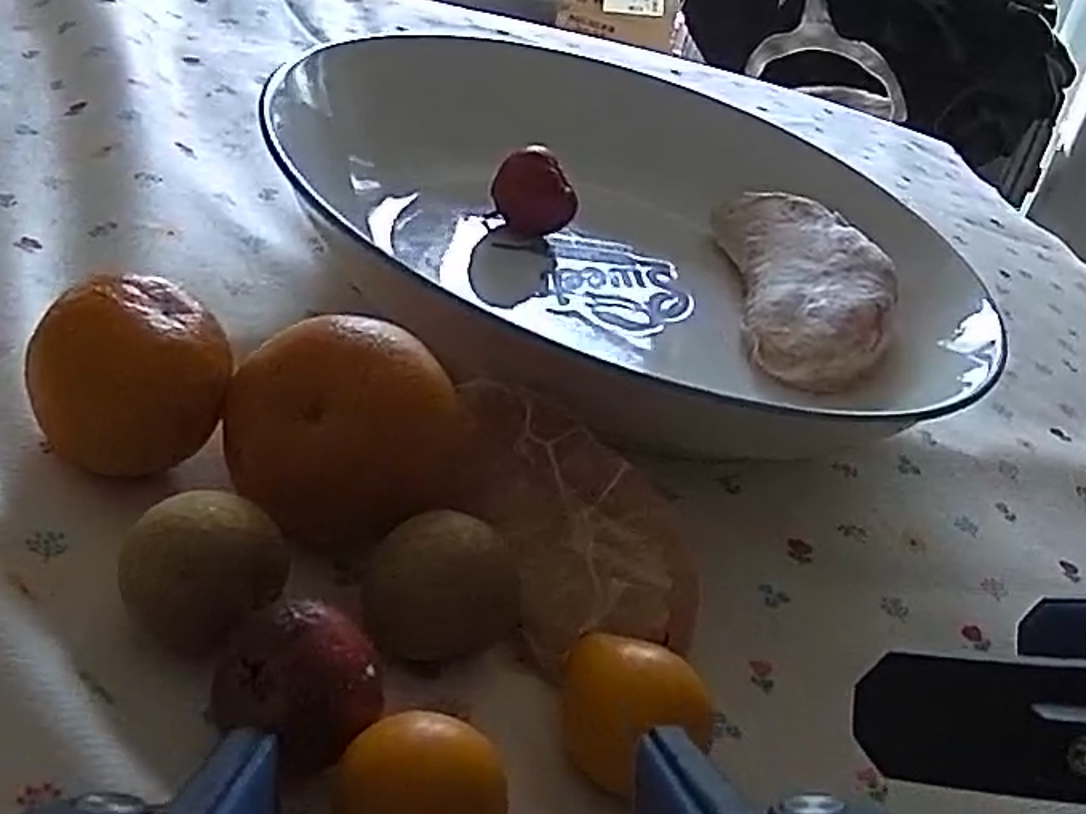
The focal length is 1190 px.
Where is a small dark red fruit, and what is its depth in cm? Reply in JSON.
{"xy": [535, 194], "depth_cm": 32.8}
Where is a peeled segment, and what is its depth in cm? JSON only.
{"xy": [587, 525], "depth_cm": 21.9}
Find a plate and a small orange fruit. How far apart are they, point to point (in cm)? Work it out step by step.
Plate: pixel (614, 317), depth ≈ 31.5 cm
Small orange fruit: pixel (125, 367), depth ≈ 20.6 cm
Offset across the image ≈ 10.3 cm
Depth offset = 31.5 - 20.6 = 10.9 cm
Distance = sqrt(offset across the image^2 + depth offset^2) = sqrt(10.3^2 + 10.9^2) = 15.0 cm
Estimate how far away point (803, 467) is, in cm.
29.1
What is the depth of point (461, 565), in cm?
19.9
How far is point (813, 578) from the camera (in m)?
0.26
